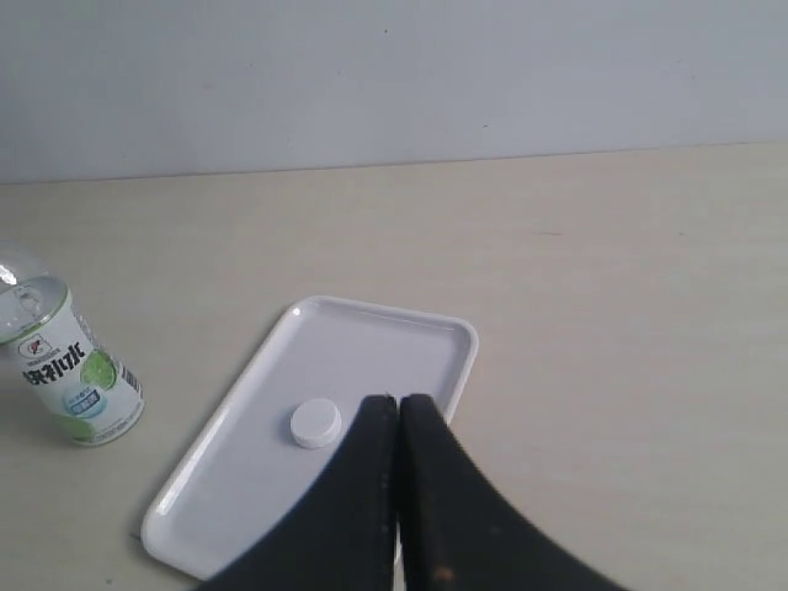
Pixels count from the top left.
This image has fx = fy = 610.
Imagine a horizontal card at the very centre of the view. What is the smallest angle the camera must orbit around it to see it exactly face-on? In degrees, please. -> 46°
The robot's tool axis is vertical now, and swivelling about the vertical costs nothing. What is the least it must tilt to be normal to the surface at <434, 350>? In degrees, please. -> 0°
